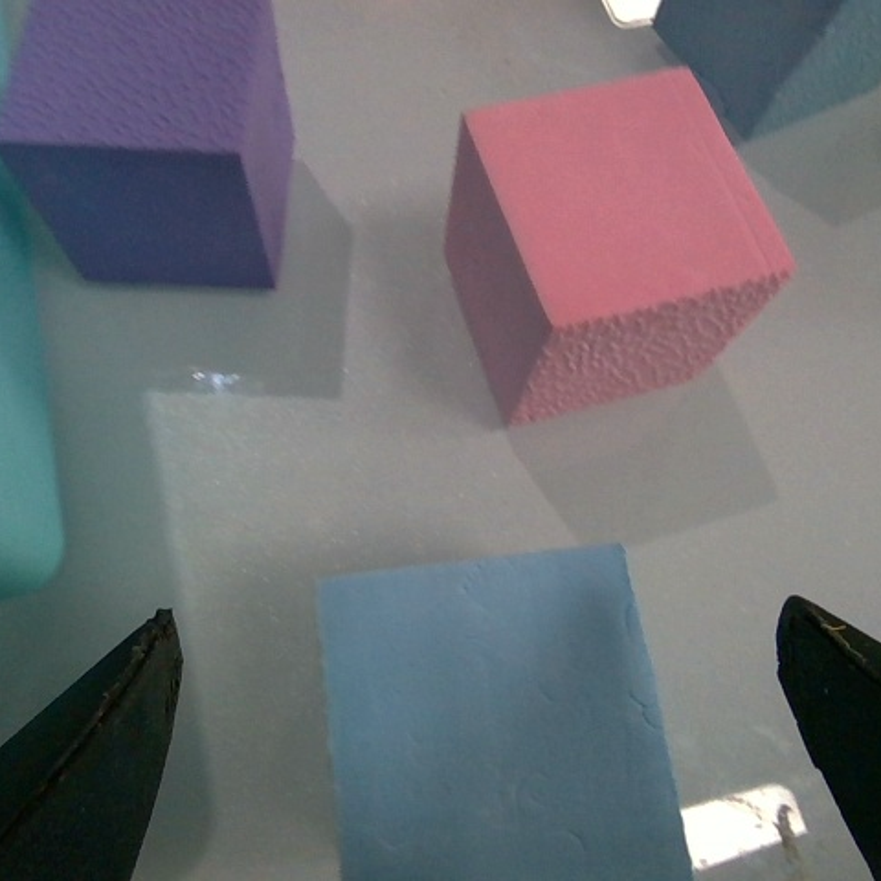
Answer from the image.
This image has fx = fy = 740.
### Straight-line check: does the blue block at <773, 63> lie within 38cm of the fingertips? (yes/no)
Yes.

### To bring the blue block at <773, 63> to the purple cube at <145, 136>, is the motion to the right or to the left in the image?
Left.

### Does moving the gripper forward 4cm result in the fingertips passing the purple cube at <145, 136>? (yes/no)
No.

